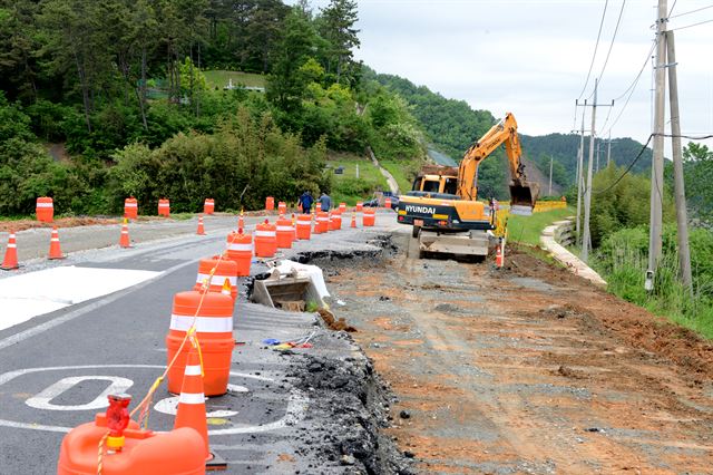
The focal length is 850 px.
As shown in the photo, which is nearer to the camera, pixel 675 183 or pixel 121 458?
pixel 121 458

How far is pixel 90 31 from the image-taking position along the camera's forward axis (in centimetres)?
7131

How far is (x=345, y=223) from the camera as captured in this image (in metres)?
43.0

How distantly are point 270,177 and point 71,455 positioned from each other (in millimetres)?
51359

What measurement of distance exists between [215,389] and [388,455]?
176 cm

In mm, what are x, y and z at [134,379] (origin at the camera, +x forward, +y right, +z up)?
(8367, -2201, -1406)

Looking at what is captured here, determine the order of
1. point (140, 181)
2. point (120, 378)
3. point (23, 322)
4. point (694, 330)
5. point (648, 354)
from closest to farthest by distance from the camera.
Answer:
point (120, 378), point (23, 322), point (648, 354), point (694, 330), point (140, 181)

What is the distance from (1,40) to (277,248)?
62325 millimetres

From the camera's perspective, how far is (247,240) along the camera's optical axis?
16.9 metres

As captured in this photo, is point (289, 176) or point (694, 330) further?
point (289, 176)

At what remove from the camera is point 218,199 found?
53.1 meters

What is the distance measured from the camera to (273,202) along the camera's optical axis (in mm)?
53312

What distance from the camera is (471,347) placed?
14844 millimetres

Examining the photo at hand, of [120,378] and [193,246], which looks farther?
[193,246]

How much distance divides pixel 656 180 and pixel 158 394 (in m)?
20.7

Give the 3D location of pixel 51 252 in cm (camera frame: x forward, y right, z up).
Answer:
(1822, -657, -32)

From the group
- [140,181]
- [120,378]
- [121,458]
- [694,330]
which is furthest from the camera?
[140,181]

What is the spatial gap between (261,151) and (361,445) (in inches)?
1981

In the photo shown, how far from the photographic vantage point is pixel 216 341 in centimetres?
794

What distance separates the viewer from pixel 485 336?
16.0m

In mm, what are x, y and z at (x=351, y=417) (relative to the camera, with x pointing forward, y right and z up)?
(7734, -46, -1647)

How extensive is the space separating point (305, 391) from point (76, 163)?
57.9 meters

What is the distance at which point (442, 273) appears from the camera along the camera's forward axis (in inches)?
1027
